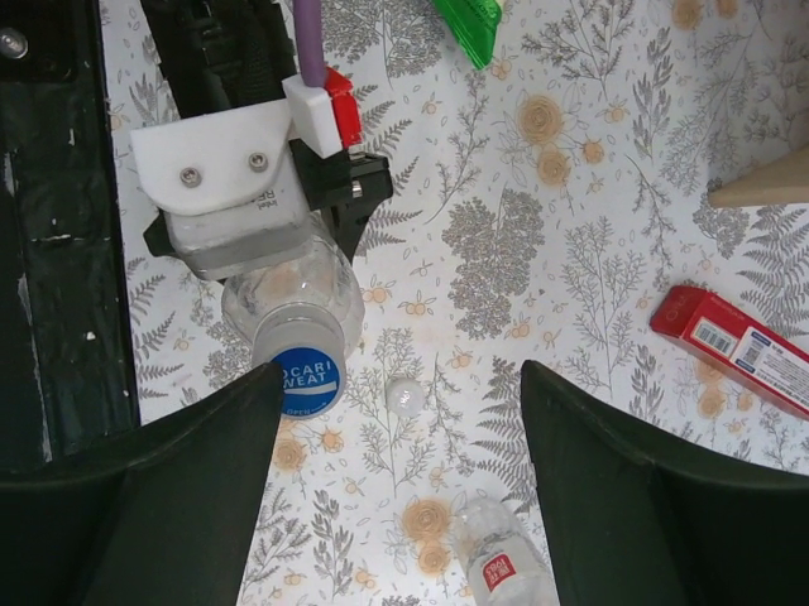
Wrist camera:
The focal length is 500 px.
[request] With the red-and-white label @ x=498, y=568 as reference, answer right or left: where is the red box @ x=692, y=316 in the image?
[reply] right
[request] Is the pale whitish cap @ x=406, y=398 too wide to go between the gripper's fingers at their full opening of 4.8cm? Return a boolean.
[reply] false
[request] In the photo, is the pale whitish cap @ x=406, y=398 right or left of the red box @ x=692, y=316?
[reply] left
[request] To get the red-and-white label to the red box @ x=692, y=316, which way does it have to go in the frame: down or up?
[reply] up
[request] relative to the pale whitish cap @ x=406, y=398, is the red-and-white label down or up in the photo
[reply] down
